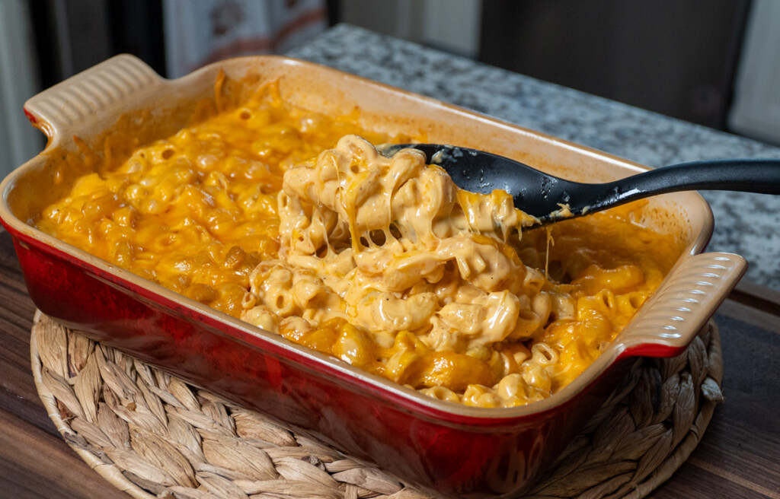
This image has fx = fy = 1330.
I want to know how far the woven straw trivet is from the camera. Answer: Roughly 25.6 in
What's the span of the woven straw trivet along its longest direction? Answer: Roughly 12.9 in
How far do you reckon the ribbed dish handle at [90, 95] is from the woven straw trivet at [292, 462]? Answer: Roughly 10.4 in
